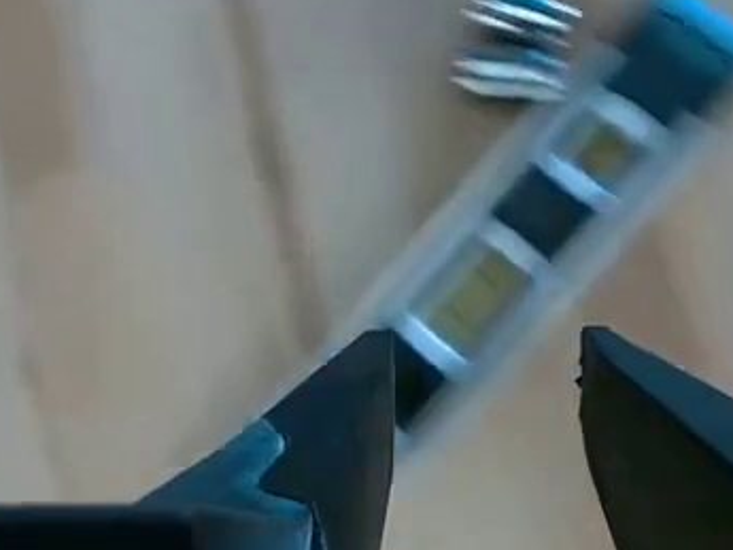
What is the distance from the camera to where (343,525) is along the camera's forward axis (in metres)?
0.07

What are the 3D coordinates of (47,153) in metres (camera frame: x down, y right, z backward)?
(-0.041, -0.108, -0.241)

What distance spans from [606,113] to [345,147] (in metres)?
0.08

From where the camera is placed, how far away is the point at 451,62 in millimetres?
219

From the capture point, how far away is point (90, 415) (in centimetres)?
23.2

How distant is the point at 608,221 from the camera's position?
196mm

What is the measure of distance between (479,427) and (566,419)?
27 millimetres

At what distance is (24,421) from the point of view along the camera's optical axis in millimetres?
236

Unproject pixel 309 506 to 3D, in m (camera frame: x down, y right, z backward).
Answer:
(0.020, -0.005, -0.060)

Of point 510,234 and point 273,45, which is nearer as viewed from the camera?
point 510,234

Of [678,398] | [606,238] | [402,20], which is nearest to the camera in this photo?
[678,398]

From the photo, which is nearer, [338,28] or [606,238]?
[606,238]

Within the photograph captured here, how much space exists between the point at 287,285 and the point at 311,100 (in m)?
0.06

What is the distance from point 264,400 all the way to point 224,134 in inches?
3.46

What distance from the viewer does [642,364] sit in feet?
0.29

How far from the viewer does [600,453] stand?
0.300 ft

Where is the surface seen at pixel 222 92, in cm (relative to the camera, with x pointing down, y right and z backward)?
(-6.1, -4.8, -23.2)

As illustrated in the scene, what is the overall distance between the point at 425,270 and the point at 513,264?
2.6cm

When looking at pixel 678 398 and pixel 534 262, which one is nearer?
pixel 678 398

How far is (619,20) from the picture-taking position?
0.21 metres

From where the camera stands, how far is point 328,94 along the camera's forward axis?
226 millimetres

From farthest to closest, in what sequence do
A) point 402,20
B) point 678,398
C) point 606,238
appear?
point 402,20
point 606,238
point 678,398

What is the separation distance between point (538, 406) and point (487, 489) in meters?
0.03
